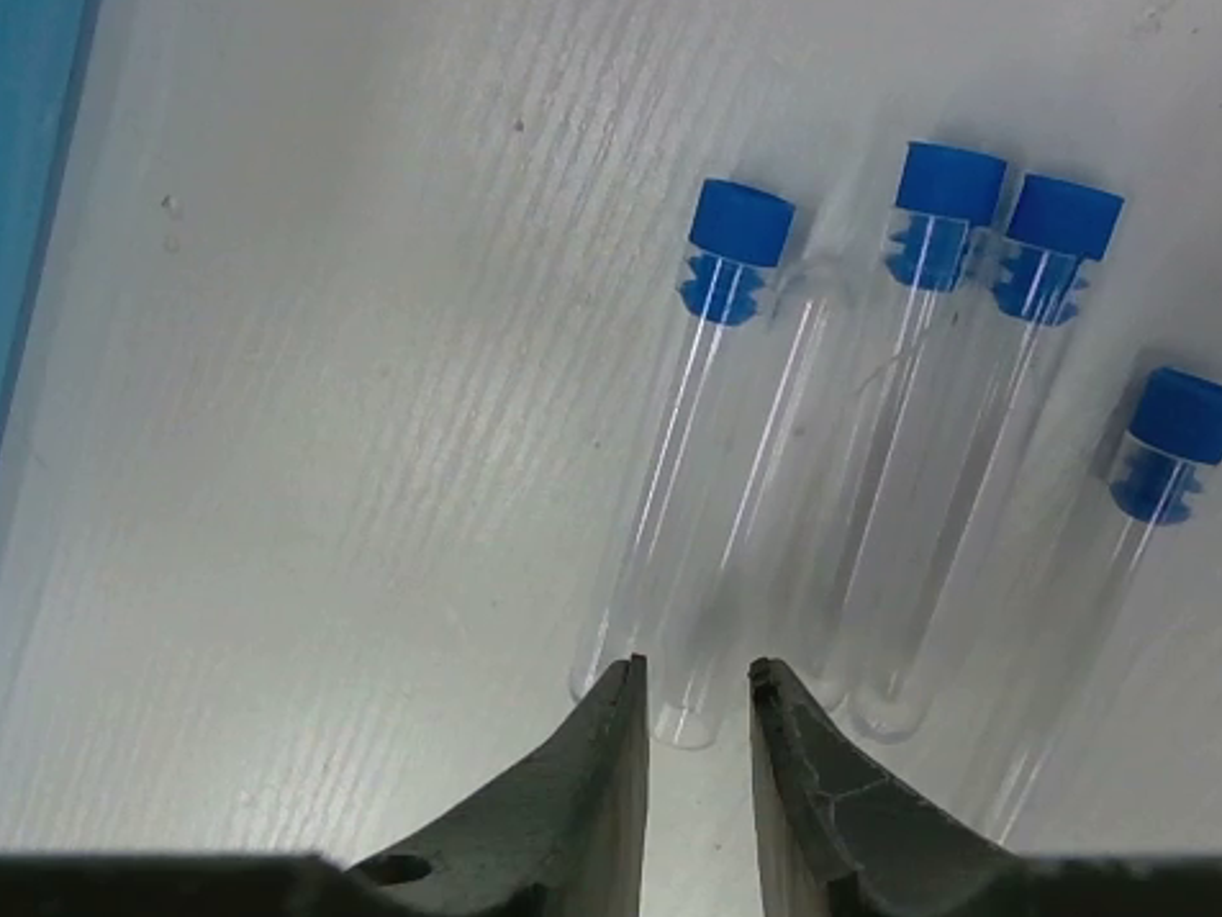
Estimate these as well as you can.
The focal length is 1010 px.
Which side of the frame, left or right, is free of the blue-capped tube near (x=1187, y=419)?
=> left
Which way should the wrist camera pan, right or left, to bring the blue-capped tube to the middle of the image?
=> right
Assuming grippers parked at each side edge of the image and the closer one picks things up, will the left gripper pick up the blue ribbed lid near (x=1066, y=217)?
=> no
